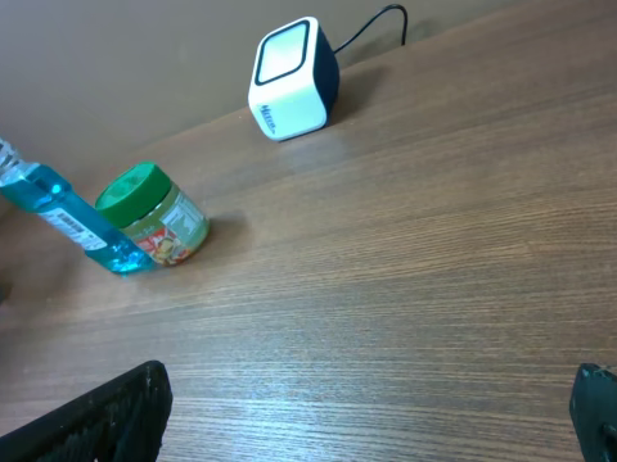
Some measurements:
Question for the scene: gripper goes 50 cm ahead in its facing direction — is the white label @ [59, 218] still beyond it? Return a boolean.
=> false
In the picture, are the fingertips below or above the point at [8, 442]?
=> above
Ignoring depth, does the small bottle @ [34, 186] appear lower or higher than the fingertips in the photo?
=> higher
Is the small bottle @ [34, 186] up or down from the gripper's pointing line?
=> down
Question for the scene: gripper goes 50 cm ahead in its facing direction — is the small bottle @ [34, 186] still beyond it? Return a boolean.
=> false
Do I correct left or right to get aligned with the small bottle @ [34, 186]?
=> left
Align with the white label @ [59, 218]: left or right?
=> left
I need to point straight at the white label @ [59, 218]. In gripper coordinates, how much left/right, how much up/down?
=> 29.7 cm left, 8.1 cm down
